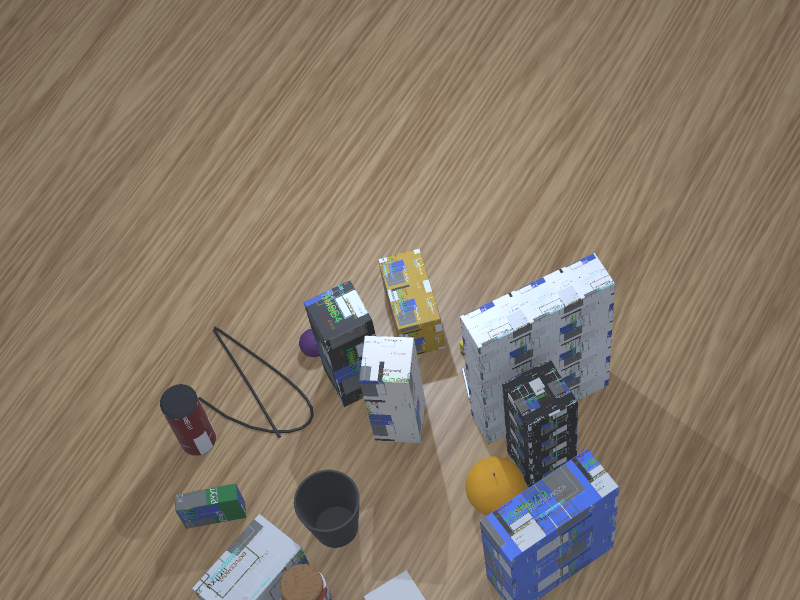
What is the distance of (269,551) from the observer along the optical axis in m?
1.934

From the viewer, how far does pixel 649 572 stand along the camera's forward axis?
1941mm

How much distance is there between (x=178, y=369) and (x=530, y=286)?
61.0cm

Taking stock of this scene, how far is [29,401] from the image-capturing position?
216.4 centimetres

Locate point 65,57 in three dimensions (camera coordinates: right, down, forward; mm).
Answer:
(-582, -422, 2500)

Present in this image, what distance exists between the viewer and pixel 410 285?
209.8 centimetres

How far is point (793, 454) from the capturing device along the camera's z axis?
2.006 meters

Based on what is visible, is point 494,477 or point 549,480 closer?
point 549,480

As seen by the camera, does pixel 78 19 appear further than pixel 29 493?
Yes

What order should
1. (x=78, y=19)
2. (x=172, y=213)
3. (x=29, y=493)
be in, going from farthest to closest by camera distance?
(x=78, y=19)
(x=172, y=213)
(x=29, y=493)

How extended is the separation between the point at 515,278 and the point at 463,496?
0.363 m

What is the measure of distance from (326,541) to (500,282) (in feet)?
1.612

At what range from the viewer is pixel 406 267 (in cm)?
211.4

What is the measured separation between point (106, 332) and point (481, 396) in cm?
63.0

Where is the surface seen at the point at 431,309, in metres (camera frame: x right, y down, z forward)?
(0.045, 0.014, 2.074)

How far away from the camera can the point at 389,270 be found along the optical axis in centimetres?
211.4

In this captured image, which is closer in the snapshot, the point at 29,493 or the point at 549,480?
the point at 549,480

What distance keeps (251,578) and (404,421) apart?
0.989ft

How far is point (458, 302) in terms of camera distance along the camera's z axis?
2179mm

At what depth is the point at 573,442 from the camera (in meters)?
1.940

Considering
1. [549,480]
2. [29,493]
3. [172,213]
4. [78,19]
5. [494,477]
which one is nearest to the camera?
[549,480]

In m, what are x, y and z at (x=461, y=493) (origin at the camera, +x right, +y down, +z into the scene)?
(0.087, 0.272, 2.024)

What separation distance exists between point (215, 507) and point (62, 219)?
611 millimetres
